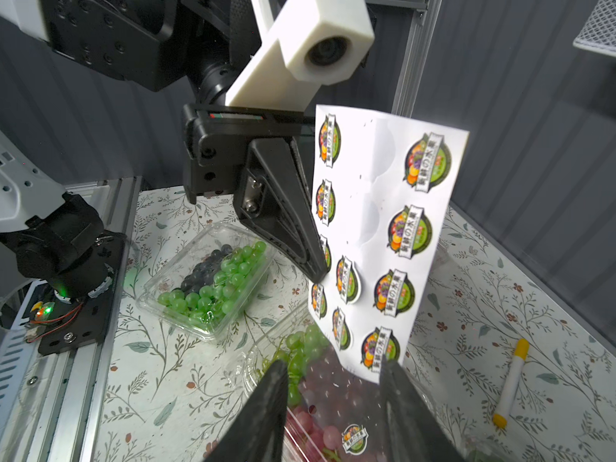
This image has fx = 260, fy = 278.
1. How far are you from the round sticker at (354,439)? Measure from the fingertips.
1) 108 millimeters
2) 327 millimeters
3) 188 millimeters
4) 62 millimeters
3
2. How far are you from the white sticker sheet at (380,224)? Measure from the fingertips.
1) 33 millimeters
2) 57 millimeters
2
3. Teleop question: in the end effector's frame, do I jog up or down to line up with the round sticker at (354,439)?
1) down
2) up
1
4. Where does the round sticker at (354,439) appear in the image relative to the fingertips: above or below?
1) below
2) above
1
